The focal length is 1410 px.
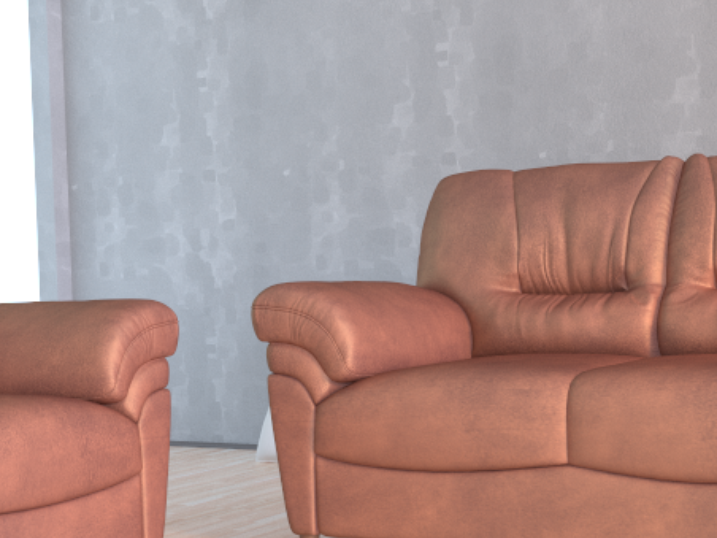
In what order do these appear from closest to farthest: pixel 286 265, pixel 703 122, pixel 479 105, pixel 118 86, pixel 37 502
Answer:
pixel 37 502 < pixel 703 122 < pixel 479 105 < pixel 286 265 < pixel 118 86

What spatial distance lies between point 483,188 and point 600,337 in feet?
2.02

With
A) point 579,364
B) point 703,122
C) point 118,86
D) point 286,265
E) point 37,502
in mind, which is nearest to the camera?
point 37,502

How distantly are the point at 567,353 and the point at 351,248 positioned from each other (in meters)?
1.76

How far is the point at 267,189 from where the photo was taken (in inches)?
215

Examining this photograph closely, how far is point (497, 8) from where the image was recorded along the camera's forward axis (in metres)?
4.97

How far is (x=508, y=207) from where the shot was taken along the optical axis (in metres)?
3.87

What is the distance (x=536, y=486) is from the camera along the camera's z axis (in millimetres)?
3031

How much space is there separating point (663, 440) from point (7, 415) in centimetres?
133

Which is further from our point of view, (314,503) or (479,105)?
(479,105)

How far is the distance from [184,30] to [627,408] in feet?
10.7

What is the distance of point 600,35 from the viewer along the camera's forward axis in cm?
479

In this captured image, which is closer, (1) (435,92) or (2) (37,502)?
(2) (37,502)

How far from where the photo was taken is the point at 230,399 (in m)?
5.56

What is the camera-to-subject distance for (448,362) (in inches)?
133

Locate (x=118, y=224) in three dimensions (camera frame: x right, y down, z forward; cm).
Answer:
(-99, -18, 582)

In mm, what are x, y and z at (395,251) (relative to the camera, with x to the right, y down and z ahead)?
(138, -62, 5182)

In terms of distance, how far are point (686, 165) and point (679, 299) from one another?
15.9 inches

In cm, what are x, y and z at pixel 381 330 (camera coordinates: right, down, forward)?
(6, 15, 340)

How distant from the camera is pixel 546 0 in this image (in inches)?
192

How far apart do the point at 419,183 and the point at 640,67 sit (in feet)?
2.95

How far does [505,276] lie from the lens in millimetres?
3823

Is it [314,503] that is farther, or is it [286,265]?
[286,265]
